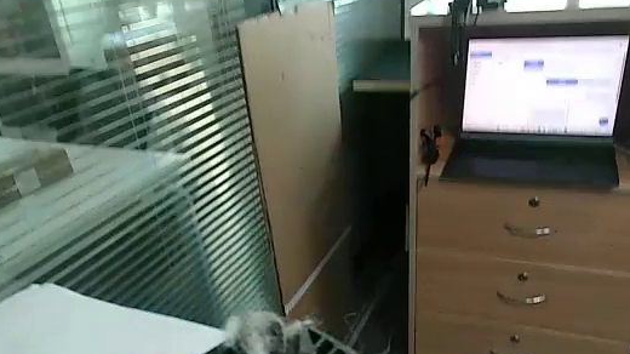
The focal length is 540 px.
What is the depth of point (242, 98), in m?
1.175
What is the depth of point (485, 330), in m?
1.370
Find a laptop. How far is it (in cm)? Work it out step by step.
Location: (540, 96)
Endpoints: (530, 181), (539, 37)
Apparent size = √((539 - 530)² + (181 - 37)²) = 144 px
Real size ≈ 32.5 cm
Distance = focal length · real size / apparent size = 540 · 32.5 / 144 = 121.9 cm
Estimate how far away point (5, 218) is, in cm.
77.2
